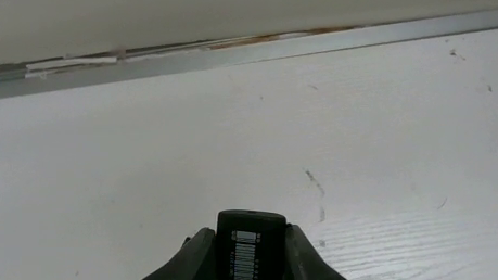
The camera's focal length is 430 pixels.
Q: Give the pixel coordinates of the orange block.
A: I can't spot any orange block.
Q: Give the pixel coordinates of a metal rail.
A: <297, 39>
